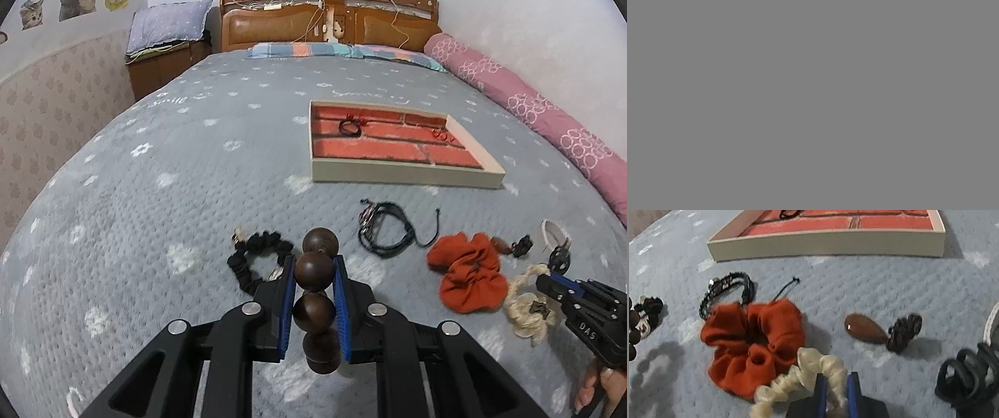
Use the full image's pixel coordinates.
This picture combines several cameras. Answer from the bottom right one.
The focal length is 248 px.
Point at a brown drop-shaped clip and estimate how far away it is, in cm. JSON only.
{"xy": [864, 328], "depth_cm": 20.1}
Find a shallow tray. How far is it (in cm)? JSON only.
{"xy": [827, 249], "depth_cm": 30.0}
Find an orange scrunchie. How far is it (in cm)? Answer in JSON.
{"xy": [751, 346], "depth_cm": 17.3}
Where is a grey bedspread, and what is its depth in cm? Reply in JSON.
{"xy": [995, 261], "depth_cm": 25.6}
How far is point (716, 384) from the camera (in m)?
0.174
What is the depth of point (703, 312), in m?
0.254
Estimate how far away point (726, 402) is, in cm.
17.0
